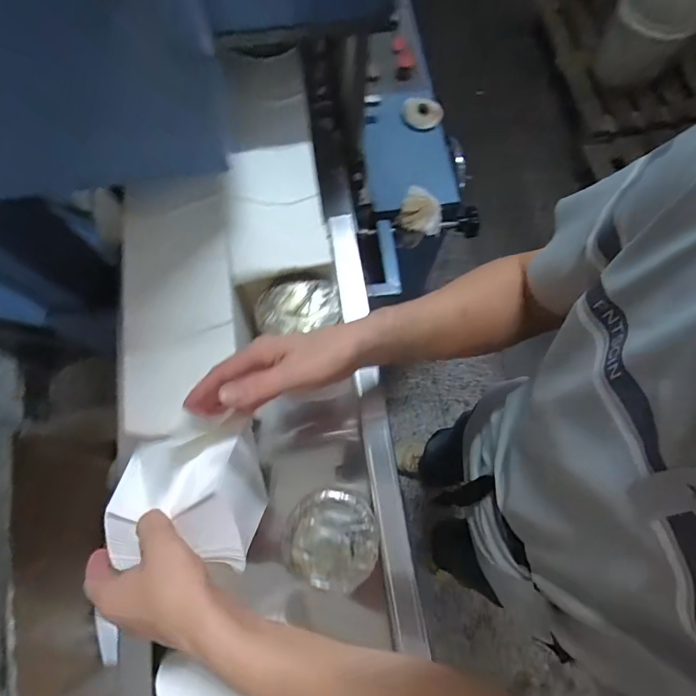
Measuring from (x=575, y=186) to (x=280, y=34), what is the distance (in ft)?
5.25

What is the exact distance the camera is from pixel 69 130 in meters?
0.43

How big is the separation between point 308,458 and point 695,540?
0.90 metres

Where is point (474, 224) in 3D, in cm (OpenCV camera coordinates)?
(24.8, -24.2, 84.0)

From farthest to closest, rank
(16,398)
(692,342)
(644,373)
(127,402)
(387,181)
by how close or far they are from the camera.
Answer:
(16,398) → (387,181) → (127,402) → (644,373) → (692,342)

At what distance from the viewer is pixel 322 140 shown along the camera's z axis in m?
0.65

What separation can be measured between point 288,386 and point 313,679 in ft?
0.66

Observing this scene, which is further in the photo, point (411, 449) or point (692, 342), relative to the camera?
point (411, 449)

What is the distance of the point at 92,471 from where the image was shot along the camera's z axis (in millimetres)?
757

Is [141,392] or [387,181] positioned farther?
[387,181]

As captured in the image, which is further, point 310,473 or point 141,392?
point 310,473

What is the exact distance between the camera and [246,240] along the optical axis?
476 millimetres

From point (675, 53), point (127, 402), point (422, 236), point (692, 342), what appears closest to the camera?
point (692, 342)

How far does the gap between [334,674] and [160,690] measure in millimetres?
191

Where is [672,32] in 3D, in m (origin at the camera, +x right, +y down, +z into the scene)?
(1.157, -1.125, 1.527)

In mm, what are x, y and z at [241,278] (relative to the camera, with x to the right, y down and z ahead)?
(-120, -77, 479)

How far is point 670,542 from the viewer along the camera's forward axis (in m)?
0.25

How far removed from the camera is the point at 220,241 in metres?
0.47

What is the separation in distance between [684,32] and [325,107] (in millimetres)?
1745

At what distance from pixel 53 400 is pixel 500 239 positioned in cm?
147.7

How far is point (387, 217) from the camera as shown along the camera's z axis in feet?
2.67

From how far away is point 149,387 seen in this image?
44.0 cm

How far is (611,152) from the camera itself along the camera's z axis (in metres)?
1.93
